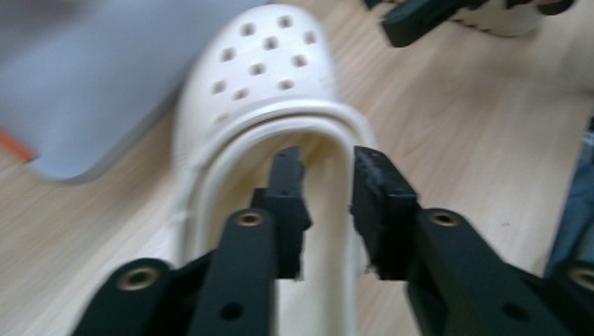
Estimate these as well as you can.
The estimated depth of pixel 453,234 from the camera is 6 cm.
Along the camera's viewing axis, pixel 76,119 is 21 cm out.
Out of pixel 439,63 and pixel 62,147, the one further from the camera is pixel 439,63.
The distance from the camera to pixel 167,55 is 24 cm.
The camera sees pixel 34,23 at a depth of 23 cm.
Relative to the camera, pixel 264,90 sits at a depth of 16 cm.
